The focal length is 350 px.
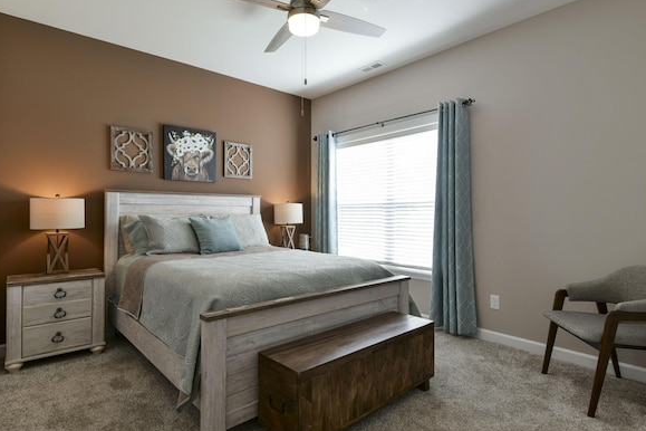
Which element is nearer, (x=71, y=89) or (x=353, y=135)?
(x=71, y=89)

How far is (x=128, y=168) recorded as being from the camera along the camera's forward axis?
11.6ft

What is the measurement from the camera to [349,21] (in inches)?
98.6

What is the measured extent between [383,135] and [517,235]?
6.04 feet

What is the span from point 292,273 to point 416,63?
2.89 metres

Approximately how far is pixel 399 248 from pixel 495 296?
1.15m

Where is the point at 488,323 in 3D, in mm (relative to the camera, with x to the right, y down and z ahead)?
(1538, 1005, 3324)

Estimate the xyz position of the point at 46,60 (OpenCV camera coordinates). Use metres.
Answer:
(-2.45, -1.36, 3.07)

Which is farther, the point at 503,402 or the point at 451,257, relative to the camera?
the point at 451,257

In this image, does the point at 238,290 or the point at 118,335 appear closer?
the point at 238,290

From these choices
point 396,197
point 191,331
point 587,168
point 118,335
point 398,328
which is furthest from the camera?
point 396,197

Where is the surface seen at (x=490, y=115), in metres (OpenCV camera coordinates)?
(1.55, -0.92, 3.31)

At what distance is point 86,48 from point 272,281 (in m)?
3.00

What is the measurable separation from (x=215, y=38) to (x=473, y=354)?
12.0ft

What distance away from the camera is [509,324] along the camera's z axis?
3182 millimetres

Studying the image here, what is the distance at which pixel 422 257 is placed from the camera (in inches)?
152

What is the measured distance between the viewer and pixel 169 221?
11.0 feet

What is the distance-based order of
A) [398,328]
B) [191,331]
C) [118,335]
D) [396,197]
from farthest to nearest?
[396,197]
[118,335]
[398,328]
[191,331]

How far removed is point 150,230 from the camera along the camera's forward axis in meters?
3.18

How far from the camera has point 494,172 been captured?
3285 millimetres

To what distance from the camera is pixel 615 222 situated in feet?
8.64

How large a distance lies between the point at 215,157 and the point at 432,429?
11.4ft

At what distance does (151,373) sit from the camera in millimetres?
2554
